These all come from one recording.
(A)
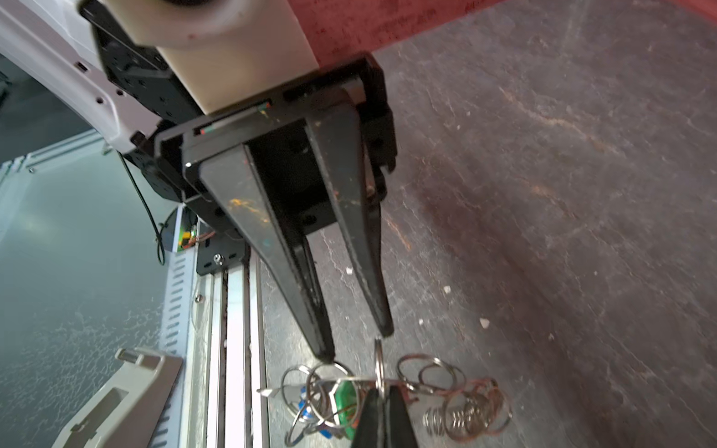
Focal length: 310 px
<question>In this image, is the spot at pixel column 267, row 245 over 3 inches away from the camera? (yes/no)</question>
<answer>yes</answer>
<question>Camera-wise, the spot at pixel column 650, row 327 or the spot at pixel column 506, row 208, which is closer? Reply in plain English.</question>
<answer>The spot at pixel column 650, row 327, by the look of it.</answer>
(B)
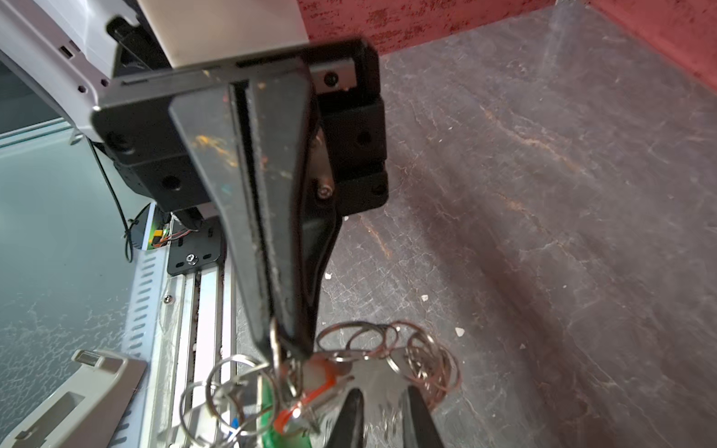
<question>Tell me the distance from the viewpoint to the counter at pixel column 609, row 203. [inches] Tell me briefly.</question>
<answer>13.8 inches or so.</answer>
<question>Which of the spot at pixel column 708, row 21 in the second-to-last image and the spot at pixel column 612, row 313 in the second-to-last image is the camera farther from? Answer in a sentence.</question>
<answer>The farther one is the spot at pixel column 708, row 21 in the second-to-last image.</answer>
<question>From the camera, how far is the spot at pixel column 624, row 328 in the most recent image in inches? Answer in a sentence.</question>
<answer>It's about 11.0 inches away.</answer>
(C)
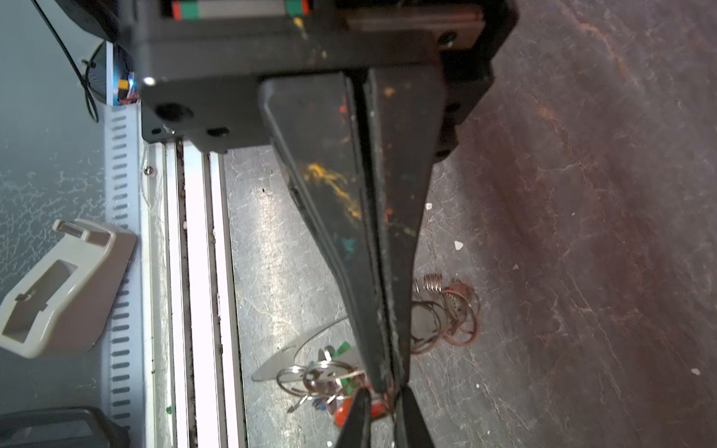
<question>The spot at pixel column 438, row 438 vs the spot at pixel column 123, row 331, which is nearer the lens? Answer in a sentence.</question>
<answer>It looks like the spot at pixel column 438, row 438 is nearer.</answer>
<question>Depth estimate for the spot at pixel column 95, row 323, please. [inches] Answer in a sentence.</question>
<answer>I'd estimate 12.4 inches.</answer>
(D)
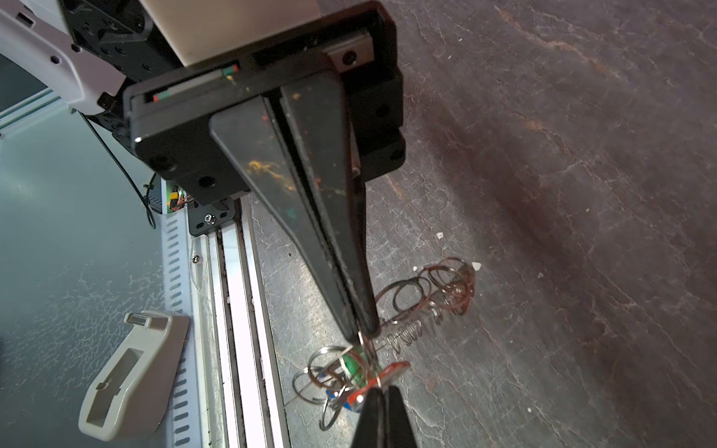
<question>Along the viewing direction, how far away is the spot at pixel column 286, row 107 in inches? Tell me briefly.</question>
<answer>Depth: 4.2 inches.</answer>
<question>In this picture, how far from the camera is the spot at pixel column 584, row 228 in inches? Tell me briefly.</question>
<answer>Looks like 11.4 inches.</answer>
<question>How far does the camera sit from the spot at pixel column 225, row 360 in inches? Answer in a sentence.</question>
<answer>The spot at pixel column 225, row 360 sits about 13.8 inches away.</answer>
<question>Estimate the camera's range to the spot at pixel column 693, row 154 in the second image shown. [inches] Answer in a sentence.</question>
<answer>I'd say 14.4 inches.</answer>
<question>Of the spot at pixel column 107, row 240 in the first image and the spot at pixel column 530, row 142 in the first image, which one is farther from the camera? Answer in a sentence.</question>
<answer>That would be the spot at pixel column 107, row 240 in the first image.</answer>
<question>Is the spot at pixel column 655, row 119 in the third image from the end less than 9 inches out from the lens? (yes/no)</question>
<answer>no</answer>
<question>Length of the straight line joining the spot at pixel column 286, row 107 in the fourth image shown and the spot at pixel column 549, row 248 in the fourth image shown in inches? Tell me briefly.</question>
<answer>11.4 inches or so.</answer>
